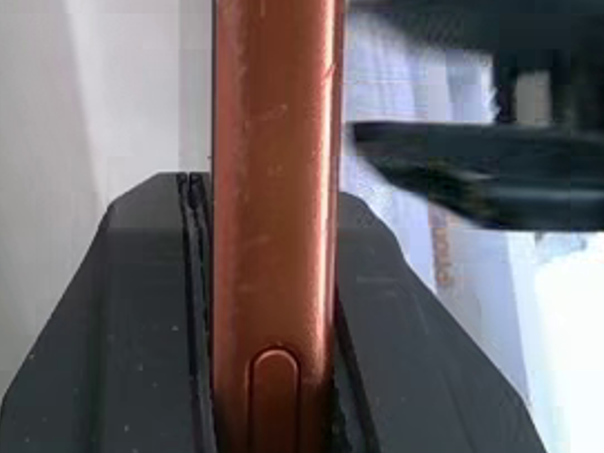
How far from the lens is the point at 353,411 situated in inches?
2.58

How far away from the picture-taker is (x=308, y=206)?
0.208 feet

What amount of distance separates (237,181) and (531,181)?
0.123 m

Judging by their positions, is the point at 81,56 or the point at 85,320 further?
the point at 81,56

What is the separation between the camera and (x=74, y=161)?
0.152 m

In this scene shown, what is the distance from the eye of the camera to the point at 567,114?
0.187 m

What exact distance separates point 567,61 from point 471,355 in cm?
13.0

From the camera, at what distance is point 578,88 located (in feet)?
0.611

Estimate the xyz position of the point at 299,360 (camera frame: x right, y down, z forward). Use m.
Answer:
(0.000, 0.010, 0.066)

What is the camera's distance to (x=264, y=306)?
2.55 inches

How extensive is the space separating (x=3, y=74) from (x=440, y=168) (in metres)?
0.086

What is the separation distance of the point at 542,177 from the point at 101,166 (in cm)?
8.2

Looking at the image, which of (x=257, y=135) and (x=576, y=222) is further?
(x=576, y=222)

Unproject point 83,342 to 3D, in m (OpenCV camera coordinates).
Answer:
(-0.017, 0.009, 0.068)

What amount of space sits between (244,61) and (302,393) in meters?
0.025

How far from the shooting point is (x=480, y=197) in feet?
0.603

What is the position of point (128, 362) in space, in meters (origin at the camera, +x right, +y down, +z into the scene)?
(-0.013, 0.010, 0.065)

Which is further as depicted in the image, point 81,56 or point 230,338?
point 81,56

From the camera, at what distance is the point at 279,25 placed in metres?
0.062

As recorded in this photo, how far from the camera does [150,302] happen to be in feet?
0.231
